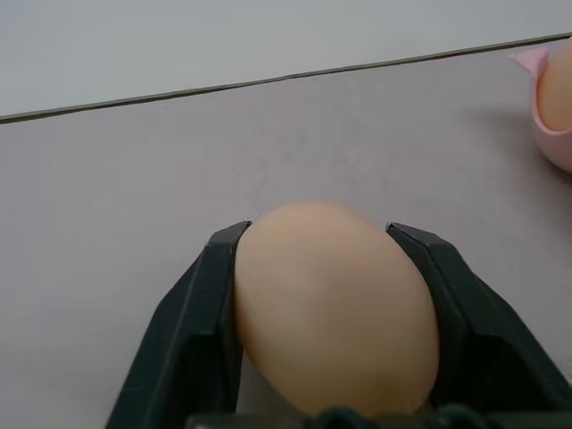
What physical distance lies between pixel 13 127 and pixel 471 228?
6.75 inches

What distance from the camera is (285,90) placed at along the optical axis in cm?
15.0

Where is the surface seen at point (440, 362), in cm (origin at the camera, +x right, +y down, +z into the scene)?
(2.9, 2.8, 6.6)

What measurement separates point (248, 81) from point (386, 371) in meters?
0.13

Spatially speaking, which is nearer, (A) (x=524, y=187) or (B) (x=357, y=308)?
(B) (x=357, y=308)

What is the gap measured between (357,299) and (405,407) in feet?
0.07

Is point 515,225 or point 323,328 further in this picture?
point 515,225

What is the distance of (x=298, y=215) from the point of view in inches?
3.01

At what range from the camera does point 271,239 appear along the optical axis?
73 millimetres

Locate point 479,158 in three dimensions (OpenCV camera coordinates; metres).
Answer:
(0.070, -0.021, 0.126)

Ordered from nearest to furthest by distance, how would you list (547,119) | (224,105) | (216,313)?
(216,313)
(547,119)
(224,105)

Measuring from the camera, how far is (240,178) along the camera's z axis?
0.12m

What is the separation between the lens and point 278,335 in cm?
6.4

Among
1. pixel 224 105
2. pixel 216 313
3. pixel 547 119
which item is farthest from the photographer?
pixel 224 105

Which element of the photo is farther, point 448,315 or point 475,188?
point 475,188

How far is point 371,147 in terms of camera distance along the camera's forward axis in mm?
130

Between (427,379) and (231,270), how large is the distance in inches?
1.67

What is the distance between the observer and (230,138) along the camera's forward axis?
0.440 ft

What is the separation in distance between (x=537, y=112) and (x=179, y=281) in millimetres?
117

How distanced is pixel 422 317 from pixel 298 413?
3.0 centimetres

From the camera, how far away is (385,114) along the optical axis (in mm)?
140

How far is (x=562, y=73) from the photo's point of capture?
0.10 m

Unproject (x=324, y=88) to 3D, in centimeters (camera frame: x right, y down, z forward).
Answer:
(1.7, -5.5, 15.0)
